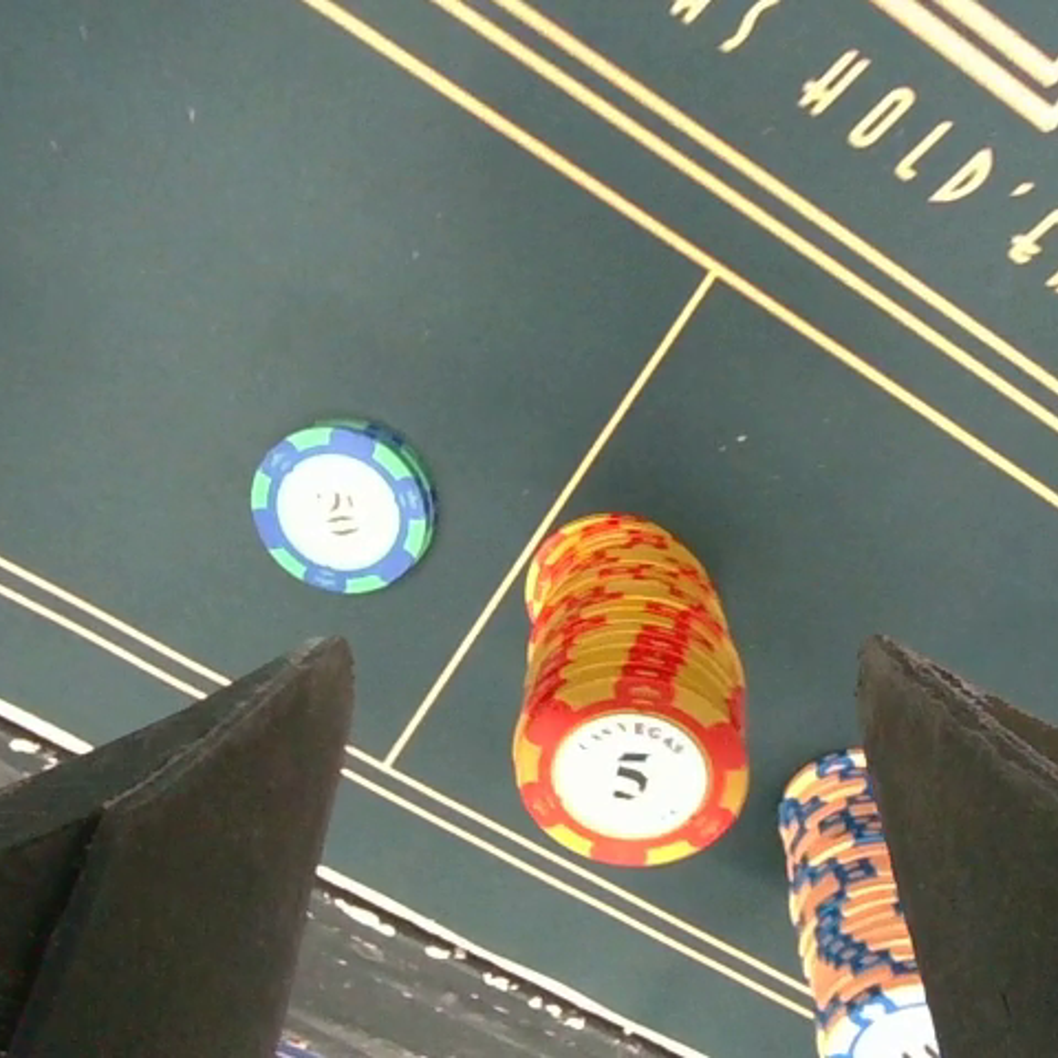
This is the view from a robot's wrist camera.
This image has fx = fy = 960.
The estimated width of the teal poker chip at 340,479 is 41 mm.
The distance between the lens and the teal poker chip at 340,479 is 210 mm.
